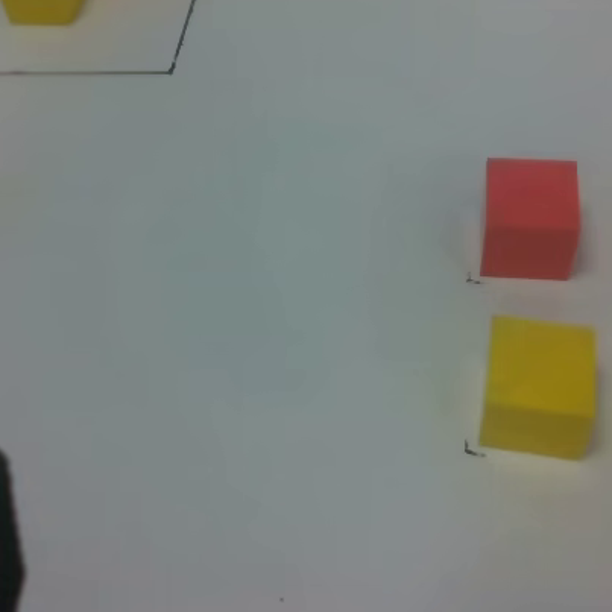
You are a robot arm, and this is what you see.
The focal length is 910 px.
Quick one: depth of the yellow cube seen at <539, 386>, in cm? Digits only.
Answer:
32.3
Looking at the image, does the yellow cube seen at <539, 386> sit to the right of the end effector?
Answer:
Yes
